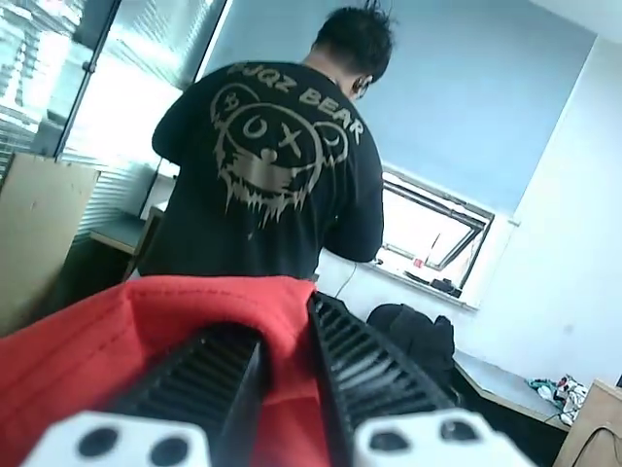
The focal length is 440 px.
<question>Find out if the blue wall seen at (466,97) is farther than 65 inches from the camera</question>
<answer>Yes</answer>
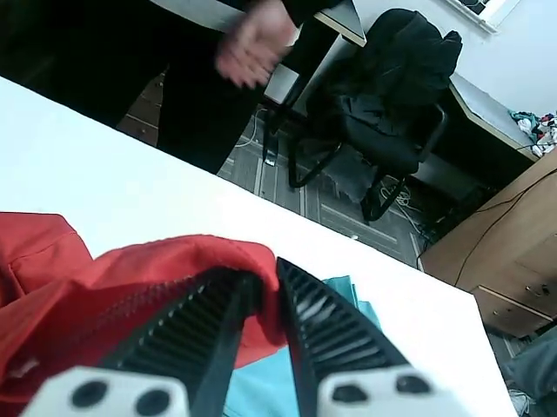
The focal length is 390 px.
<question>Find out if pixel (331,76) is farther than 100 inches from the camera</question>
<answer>No</answer>
